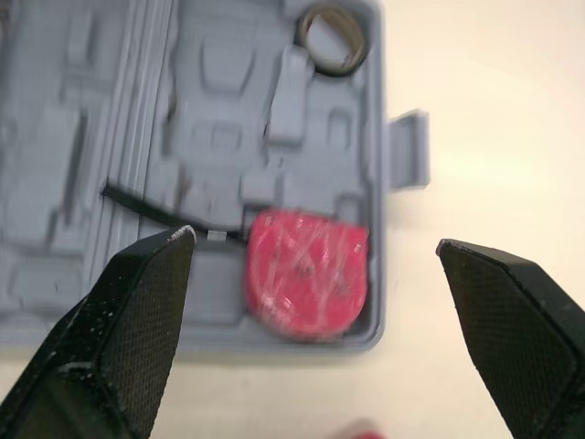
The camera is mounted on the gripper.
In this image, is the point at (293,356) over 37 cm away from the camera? no
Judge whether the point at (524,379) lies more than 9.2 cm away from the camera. no
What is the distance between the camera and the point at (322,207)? 18.1 cm
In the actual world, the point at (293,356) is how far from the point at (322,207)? 7.6 cm
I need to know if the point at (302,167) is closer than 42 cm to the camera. yes
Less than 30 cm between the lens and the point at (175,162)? yes
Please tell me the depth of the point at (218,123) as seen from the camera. 18.1 cm
